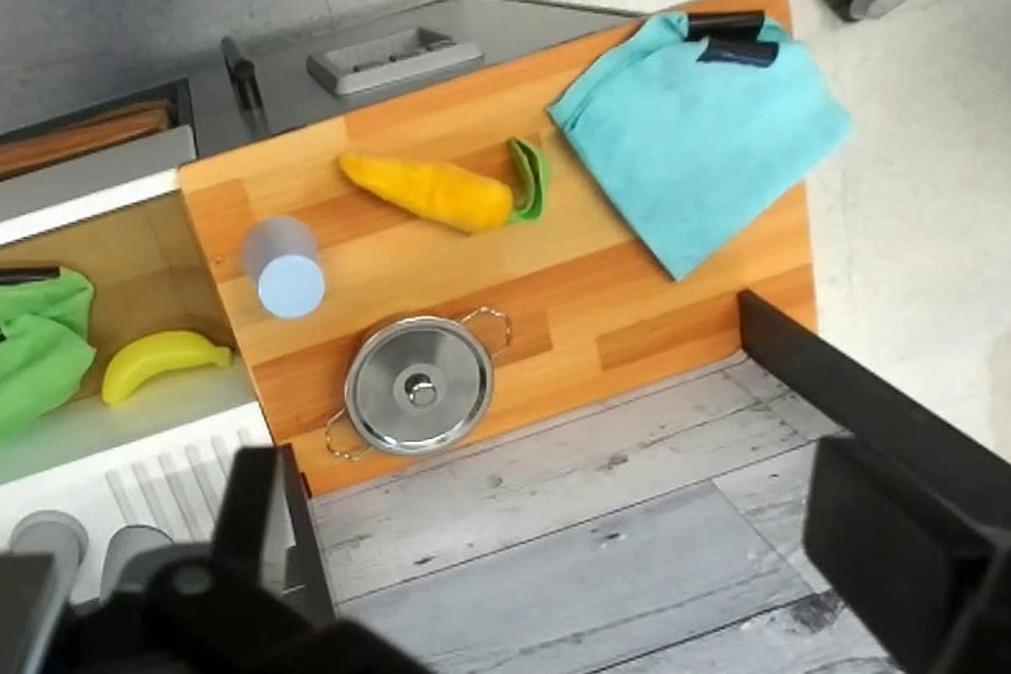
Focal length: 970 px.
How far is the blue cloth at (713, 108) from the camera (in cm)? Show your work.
Real size ~ 14.6 cm
Edge pixels: (607, 196), (795, 42)
Size in the image = sqrt((795 - 607)**2 + (196 - 42)**2) = 243 px
Depth = focal length * real size / size in the image = 970 * 14.6 / 243 = 58.3 cm
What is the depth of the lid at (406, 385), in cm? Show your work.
Real size ~ 9.8 cm
Edge pixels: (346, 385), (491, 385)
Size in the image = 491 - 346 = 145 px
Depth = focal length * real size / size in the image = 970 * 9.8 / 145 = 65.6 cm
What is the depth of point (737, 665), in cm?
45.0
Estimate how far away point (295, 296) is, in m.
0.56
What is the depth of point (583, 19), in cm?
65.4
